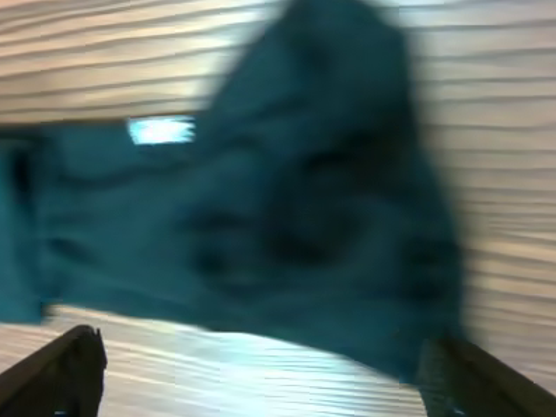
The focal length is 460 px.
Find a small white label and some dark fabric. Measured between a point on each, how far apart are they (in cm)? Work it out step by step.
Small white label: at (160, 129), depth ≈ 21.8 cm
Dark fabric: at (266, 230), depth ≈ 21.7 cm
Offset across the image ≈ 7.0 cm
Depth offset = 21.8 − 21.7 = 0.1 cm
Distance = √(offset across the image² + depth offset²) = √(7.0² + 0.1²) = 7.0 cm
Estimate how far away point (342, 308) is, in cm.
21.9
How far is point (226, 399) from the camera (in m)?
0.255
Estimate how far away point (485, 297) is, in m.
0.209
